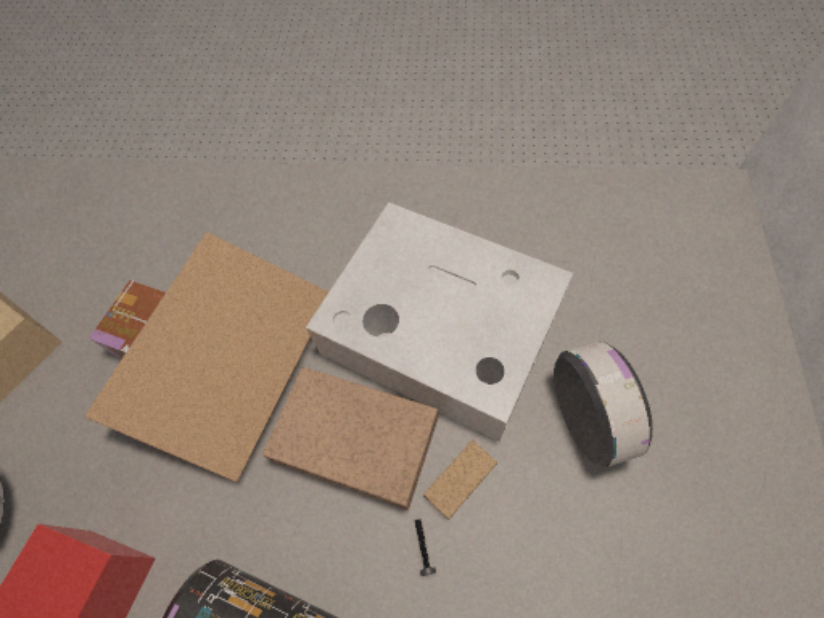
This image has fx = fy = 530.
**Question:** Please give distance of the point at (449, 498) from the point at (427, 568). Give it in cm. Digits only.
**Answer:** 5.0

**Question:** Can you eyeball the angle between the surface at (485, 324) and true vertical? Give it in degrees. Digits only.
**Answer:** 90

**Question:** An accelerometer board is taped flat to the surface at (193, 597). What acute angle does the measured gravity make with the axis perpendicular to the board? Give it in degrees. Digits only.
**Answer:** 23

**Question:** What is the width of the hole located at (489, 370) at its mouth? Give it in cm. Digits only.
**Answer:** 2.1

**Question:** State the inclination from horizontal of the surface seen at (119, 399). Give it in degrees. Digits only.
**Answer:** 22

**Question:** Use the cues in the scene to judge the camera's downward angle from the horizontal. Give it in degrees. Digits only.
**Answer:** 63

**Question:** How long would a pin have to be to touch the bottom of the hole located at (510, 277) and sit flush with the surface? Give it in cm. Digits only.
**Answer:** 0.8

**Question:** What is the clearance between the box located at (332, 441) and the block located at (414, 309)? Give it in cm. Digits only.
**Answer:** 0.5

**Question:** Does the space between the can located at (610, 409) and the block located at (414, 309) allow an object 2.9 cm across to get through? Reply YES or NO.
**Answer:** NO

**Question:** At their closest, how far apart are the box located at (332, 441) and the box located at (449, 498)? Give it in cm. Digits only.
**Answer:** 0.7

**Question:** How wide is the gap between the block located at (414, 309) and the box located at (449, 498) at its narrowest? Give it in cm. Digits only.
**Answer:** 1.0

